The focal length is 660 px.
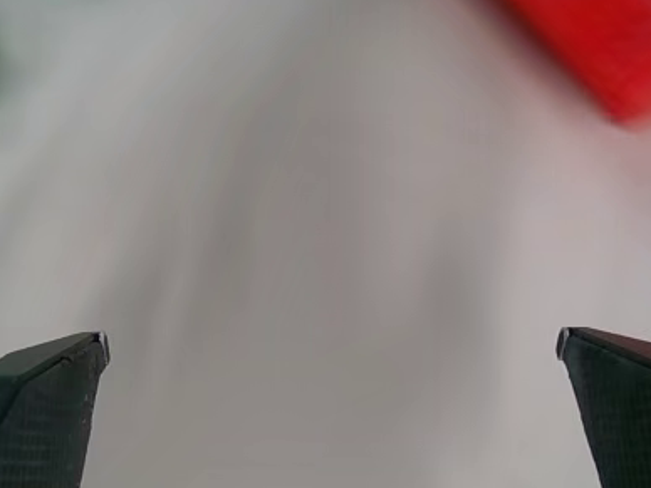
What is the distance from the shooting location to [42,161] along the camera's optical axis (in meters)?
0.198

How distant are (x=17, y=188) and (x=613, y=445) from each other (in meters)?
0.171

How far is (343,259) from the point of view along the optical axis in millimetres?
189

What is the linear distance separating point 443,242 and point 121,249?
0.092m

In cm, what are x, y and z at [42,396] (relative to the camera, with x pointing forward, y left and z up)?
(7.6, 3.4, -1.8)

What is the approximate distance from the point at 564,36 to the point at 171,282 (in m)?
0.139

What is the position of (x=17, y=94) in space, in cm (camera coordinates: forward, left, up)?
(21.0, 9.8, 4.7)

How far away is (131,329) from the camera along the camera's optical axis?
169mm

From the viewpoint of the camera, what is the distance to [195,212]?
0.637 feet

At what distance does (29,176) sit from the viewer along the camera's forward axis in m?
0.194

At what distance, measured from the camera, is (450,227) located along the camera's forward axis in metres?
0.198

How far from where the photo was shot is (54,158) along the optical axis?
19.9cm

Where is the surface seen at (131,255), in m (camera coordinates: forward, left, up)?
(0.183, 0.054, -0.003)

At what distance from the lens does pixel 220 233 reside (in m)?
0.190

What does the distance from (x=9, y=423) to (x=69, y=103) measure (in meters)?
0.165

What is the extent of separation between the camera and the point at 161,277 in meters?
0.180
